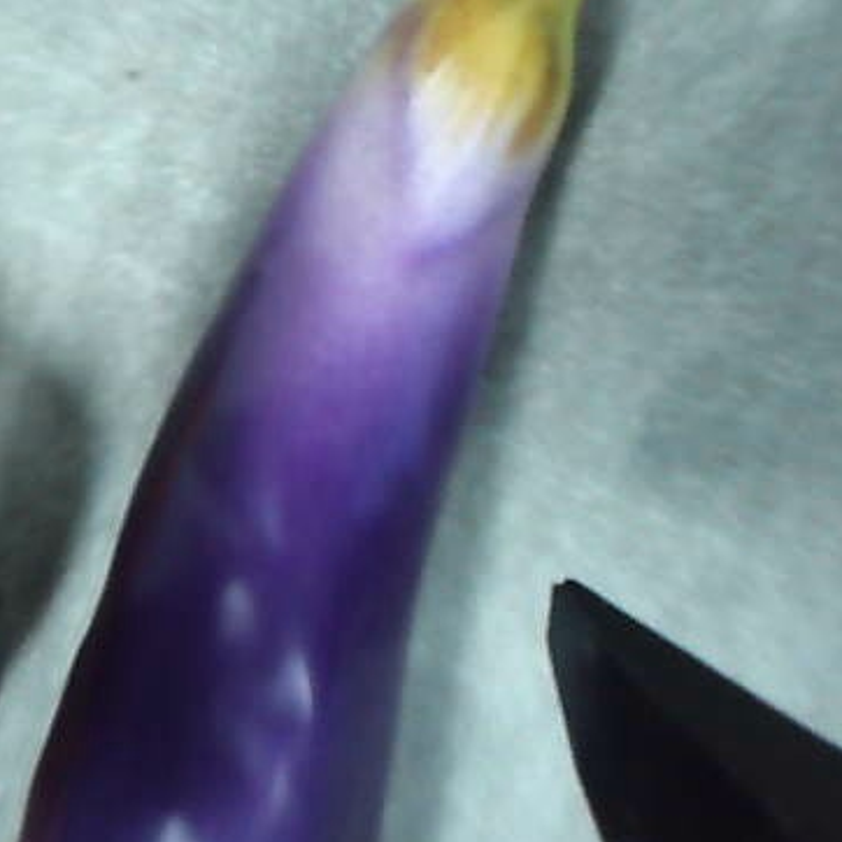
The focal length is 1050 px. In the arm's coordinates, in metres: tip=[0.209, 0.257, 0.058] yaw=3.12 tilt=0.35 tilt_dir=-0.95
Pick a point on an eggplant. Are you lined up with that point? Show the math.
Eggplant: pixel (301, 487)
Spot straight below the gripper: (280, 618)
Error right in the image ≈ 0.005 m
Error up in the image ≈ 0.019 m
Image right, in the arm's axes = (cos(yaw), sin(yaw)) = (cos(3.12), sin(3.12)) = (-1.000, 0.022)
Image up, in the arm's axes = (-sin(yaw), cos(yaw)) = (-0.022, -1.000)
Move = error right · image right + error up · image up = 0.005 · (-1.000, 0.022) + 0.019 · (-0.022, -1.000) = (-0.005, -0.019) m
New position = tip + move = (0.209, 0.257) + (-0.005, -0.019) = (0.204, 0.238) m
Length of the move = √((-0.005)² + (-0.019)²) = 0.01965 m
Lined up (within 0.02 m)? 0.01965 < 0.02, so yes
